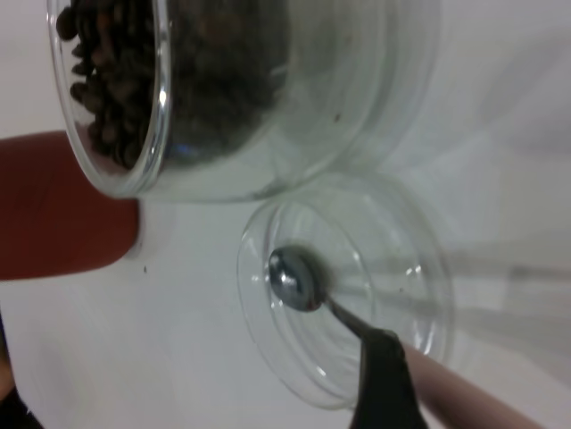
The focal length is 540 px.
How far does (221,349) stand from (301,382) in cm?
6.7

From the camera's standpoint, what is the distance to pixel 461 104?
0.510 ft

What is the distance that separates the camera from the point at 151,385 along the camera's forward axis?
390 mm

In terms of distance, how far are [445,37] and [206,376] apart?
23.2 cm

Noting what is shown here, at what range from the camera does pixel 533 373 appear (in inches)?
5.99

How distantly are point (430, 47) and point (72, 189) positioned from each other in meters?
0.228

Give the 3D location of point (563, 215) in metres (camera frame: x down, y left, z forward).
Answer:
(-0.001, -0.071, 0.139)

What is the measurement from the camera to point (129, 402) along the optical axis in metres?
0.437

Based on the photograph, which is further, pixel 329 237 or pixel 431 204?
pixel 329 237

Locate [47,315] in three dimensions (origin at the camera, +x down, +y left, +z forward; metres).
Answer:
(0.110, 0.265, 0.624)

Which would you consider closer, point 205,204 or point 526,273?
point 526,273

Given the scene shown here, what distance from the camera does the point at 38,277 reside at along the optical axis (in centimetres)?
33.4

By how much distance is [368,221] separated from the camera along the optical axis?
0.627 ft

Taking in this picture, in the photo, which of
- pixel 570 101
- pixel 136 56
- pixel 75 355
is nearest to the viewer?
pixel 570 101

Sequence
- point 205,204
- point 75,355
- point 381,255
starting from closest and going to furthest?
1. point 381,255
2. point 205,204
3. point 75,355

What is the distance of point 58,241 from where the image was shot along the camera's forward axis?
0.313m

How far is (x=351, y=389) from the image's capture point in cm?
21.4

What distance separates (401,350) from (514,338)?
0.061 metres

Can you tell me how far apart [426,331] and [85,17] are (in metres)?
0.144

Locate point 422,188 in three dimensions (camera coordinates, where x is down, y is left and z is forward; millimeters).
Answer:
(-10, -45, 172)

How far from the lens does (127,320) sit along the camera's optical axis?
0.406 metres

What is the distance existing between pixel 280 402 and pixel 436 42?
0.176 meters

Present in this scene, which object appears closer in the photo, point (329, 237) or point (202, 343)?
point (329, 237)
